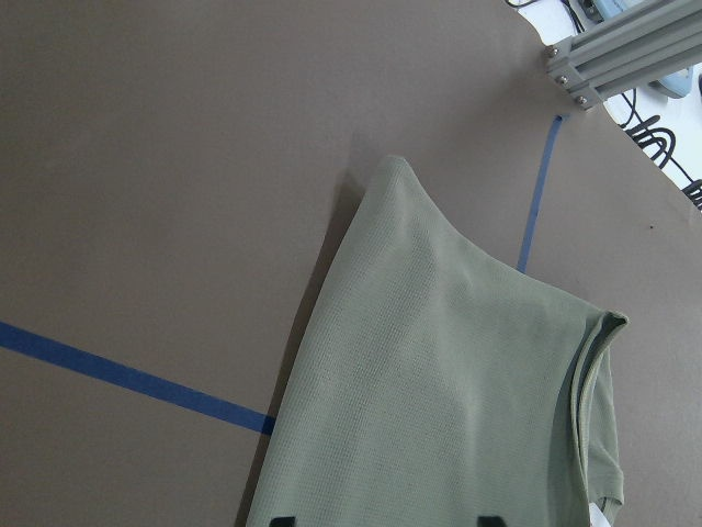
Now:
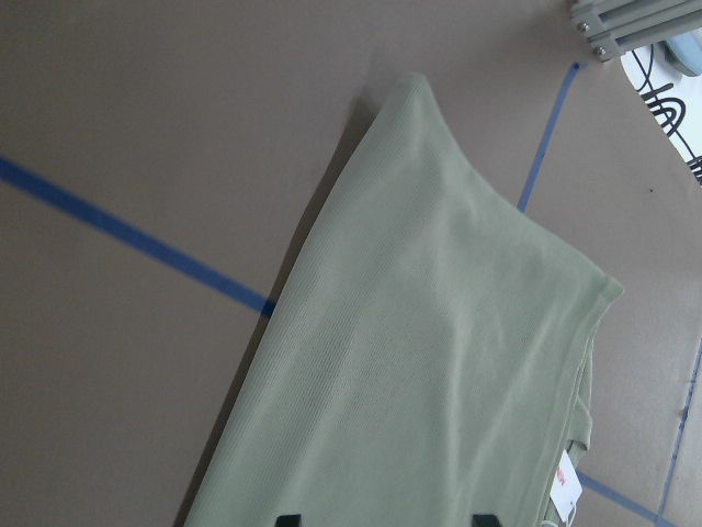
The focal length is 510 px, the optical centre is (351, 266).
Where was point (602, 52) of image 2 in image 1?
[584, 100]
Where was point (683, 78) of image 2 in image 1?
[669, 101]
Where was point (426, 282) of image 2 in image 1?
[430, 364]
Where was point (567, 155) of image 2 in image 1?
[560, 206]
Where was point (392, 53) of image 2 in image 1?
[370, 139]
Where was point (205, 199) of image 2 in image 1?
[194, 320]
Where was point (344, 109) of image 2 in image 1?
[328, 203]
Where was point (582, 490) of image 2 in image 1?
out of view
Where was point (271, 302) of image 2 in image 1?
[271, 417]
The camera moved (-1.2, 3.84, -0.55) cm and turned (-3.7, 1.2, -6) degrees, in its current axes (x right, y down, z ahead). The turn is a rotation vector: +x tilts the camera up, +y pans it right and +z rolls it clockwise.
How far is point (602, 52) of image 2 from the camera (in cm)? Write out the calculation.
Same point in image 1: (584, 100)
Lens distortion: small
Without the rotation = (584, 100) rotated by (3.7, -1.2, 6) degrees = (594, 90)
Shift in y = 90 - 52 = 38 px
Pixels from centre = 90 - 266 = -176 px
Depth = (focal length · move down - pixels from centre · move ahead) / shift = (510 · 3.84 - (-176) · (-0.55)) / 38 = (1958.4 - 96.8) / 38 = 1861.6 / 38 = 49.0 cm
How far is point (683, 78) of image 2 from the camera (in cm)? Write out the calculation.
Same point in image 1: (669, 101)
Lens distortion: small
Without the rotation = (669, 101) rotated by (3.7, -1.2, 6) degrees = (678, 101)
Shift in y = 101 - 78 = 23 px
Pixels from centre = 101 - 266 = -165 px
Depth = (focal length · move down - pixels from centre · move ahead) / shift = (510 · 3.84 - (-165) · (-0.55)) / 23 = (1958.4 - 90.75) / 23 = 1867.65 / 23 = 81.2 cm
